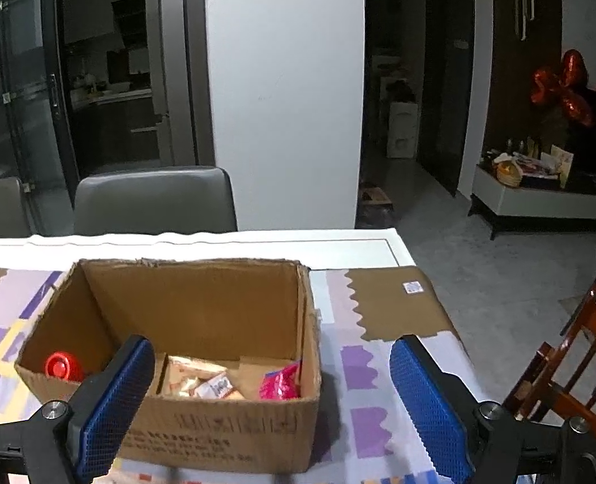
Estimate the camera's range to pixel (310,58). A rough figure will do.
About 118 centimetres.
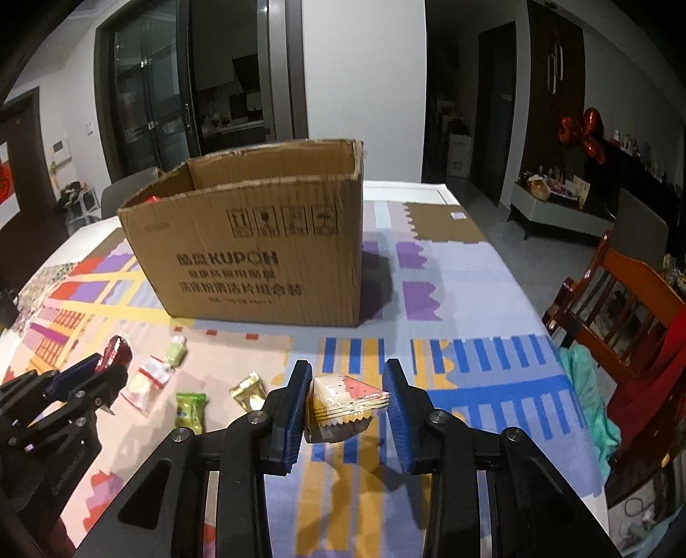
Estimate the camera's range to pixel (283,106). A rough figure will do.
About 116 centimetres.
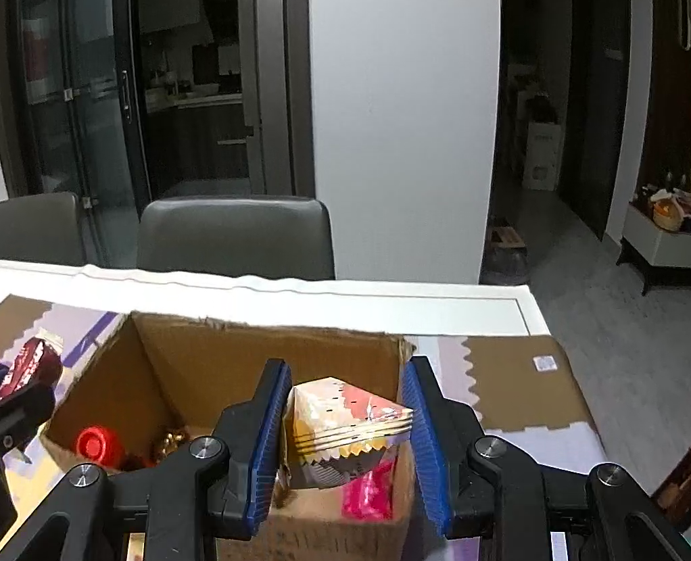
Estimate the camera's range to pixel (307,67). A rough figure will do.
About 118 centimetres.
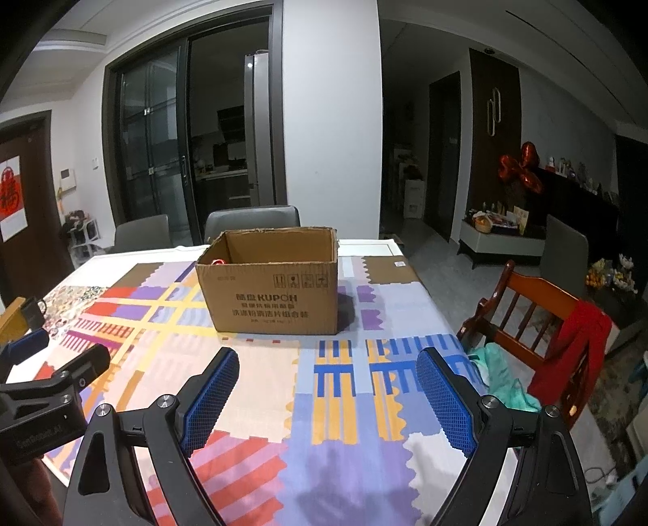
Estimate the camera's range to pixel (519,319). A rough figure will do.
About 148 centimetres.
